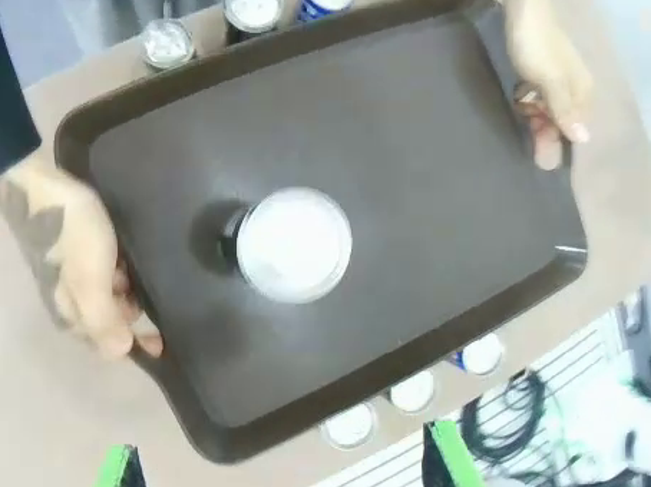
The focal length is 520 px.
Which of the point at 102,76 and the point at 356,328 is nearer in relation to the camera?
the point at 356,328

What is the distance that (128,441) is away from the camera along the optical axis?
0.551m

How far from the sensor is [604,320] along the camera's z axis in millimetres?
906

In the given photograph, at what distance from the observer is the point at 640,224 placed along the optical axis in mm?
739

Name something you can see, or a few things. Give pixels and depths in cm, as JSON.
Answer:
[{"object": "tray", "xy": [410, 155], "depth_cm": 44.2}]

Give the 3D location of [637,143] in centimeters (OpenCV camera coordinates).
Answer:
(50.8, -17.1, 73.4)

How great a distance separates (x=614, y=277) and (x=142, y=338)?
2.274 ft

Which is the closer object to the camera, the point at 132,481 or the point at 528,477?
the point at 132,481

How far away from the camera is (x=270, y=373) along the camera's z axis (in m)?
0.419

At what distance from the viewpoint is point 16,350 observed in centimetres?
51.7

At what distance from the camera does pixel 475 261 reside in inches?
18.24

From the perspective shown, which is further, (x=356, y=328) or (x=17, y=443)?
(x=17, y=443)

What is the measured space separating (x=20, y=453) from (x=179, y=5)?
2.573 ft

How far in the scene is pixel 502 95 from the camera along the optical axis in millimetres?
461

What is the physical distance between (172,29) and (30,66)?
1.159 metres

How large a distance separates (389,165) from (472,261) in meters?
0.117

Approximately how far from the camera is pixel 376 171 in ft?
1.427

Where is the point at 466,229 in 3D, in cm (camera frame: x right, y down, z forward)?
(12.7, -1.3, 45.9)
